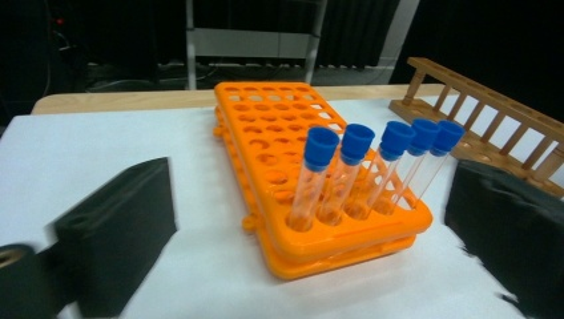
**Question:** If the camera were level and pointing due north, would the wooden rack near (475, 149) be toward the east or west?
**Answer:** East

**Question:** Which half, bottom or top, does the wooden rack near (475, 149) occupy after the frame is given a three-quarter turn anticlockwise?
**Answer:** Bottom

